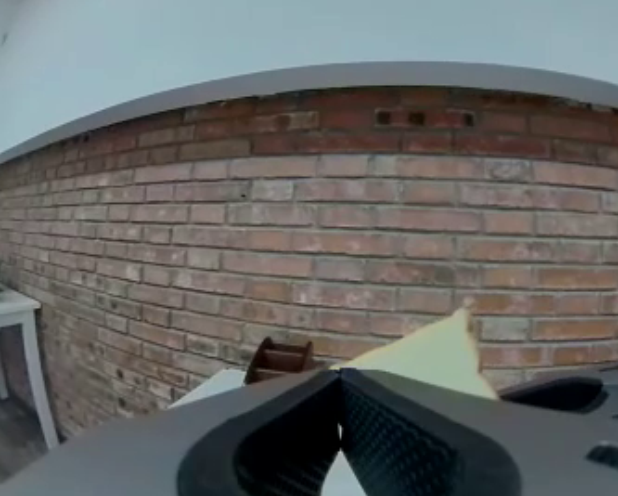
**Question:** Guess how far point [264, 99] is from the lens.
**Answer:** 26.7 inches

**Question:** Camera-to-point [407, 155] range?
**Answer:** 22.6 inches

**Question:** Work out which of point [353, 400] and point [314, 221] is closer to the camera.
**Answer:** point [353, 400]

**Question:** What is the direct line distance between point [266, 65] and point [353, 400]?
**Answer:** 24.1 inches

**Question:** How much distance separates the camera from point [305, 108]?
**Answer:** 25.4 inches

